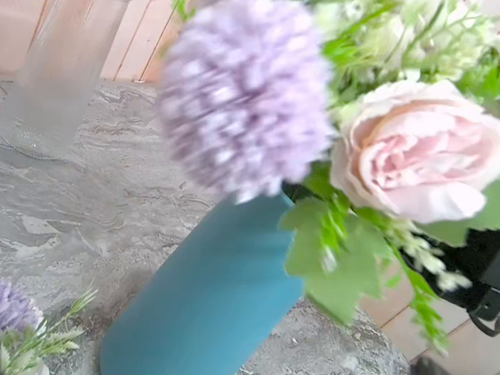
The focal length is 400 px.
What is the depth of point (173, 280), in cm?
28.4
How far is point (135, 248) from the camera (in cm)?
45.3
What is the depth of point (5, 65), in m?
0.573
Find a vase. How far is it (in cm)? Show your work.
Position in the image: (199, 319)
Edges: (159, 268), (255, 350)
Size in the image = sqrt((255 - 159)**2 + (350 - 268)**2) = 126 px
Real size ~ 8.5 cm
Distance = focal length * real size / size in the image = 400 * 8.5 / 126 = 27.0 cm
